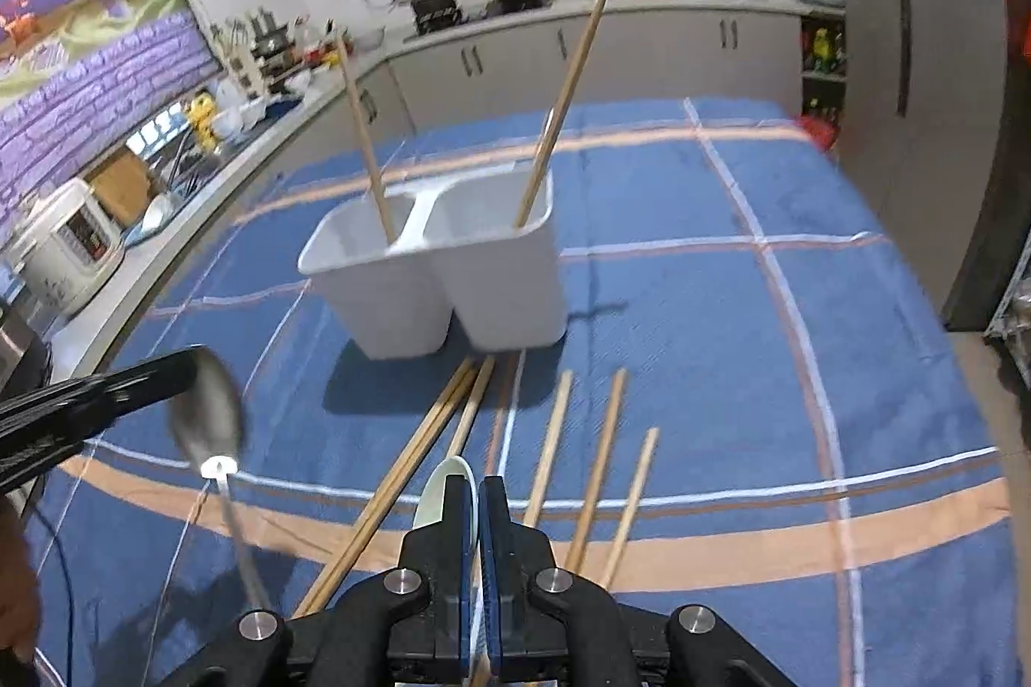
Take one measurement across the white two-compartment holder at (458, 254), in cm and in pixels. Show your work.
Real size: about 11.2 cm
Edge pixels: (419, 180), (439, 347)
Apparent size = sqrt((439 - 419)^2 + (347 - 180)^2) = 168 px
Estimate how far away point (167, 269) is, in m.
0.836
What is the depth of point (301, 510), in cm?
26.2
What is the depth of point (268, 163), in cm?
113.6
